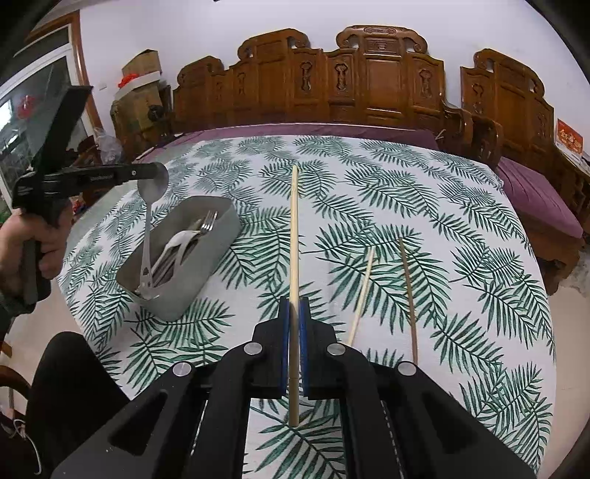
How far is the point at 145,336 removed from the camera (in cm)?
24.7

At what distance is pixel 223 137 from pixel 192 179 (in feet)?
2.846

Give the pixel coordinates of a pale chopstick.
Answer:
(294, 228)

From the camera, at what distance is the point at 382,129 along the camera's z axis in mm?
1017

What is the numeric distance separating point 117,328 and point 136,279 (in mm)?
88

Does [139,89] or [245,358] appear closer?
[245,358]

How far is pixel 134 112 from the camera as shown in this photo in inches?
52.77

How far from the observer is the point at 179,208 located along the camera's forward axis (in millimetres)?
374

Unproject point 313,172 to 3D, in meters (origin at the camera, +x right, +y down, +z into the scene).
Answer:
(0.044, -0.171, 0.491)

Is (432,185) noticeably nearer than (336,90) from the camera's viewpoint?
Yes

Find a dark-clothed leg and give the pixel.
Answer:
(70, 379)

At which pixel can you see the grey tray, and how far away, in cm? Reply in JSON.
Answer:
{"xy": [206, 271], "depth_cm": 30.5}

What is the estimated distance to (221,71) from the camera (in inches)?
49.49

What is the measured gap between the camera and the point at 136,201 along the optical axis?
0.556m

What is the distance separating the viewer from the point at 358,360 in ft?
0.238

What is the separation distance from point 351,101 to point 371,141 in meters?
0.692

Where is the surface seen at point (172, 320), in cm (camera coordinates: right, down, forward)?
(-16.2, 9.6, 26.2)

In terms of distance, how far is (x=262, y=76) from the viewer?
1.190m

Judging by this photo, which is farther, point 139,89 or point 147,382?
point 139,89

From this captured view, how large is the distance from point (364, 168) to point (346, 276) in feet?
1.021

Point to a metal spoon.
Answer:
(147, 235)
